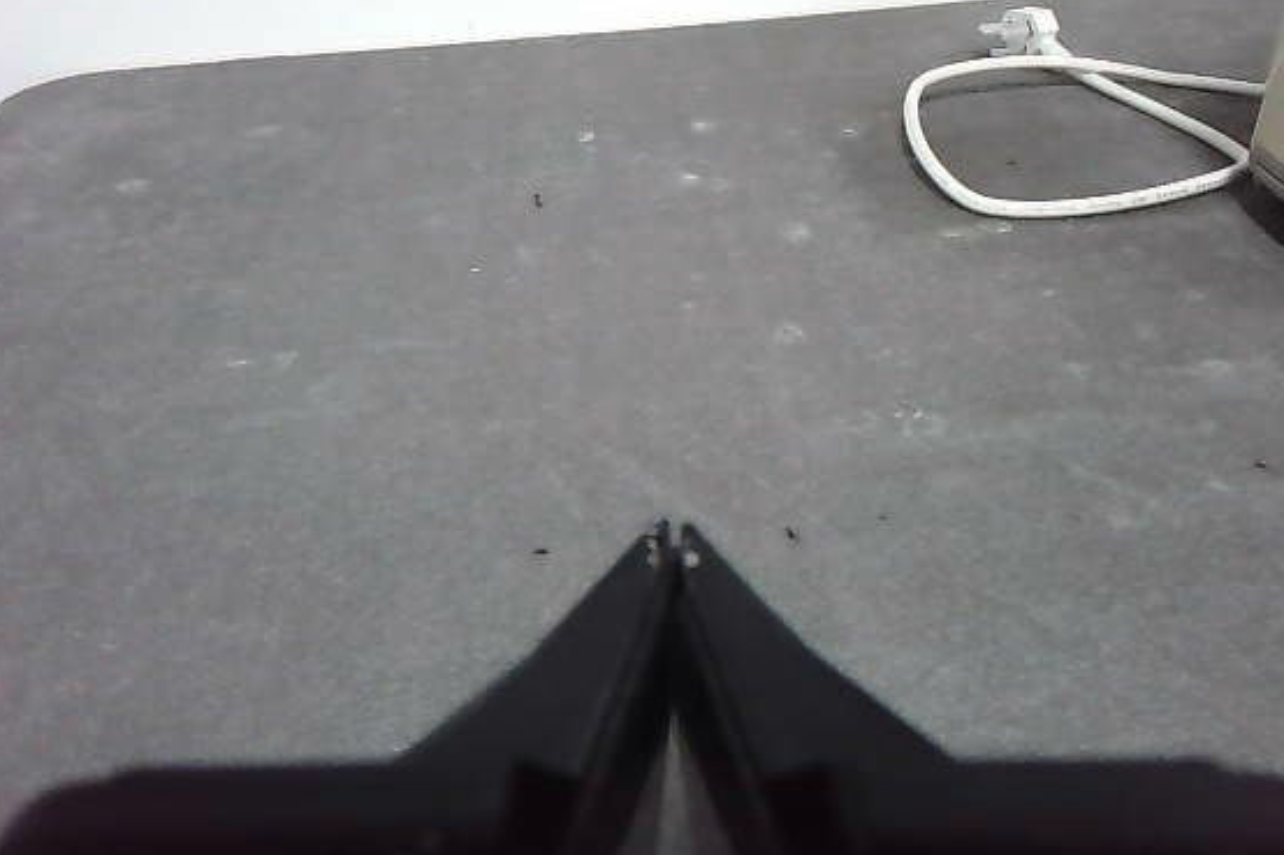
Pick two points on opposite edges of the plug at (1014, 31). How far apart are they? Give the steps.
Real span ≈ 4.4 cm
Endpoints: (981, 31), (1058, 31)
Apparent span = 1058 − 981 = 77 px
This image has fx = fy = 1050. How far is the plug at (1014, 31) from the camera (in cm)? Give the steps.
Depth = focal length × real span / apparent span = 1050 × 4.4 / 77 = 60.0 cm
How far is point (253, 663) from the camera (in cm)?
27.9
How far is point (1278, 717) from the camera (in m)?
0.25
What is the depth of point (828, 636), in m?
0.28
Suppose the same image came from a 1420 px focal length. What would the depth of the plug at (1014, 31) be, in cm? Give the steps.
Depth = focal length × real span / apparent span = 1420 × 4.4 / 77 = 81.1 cm
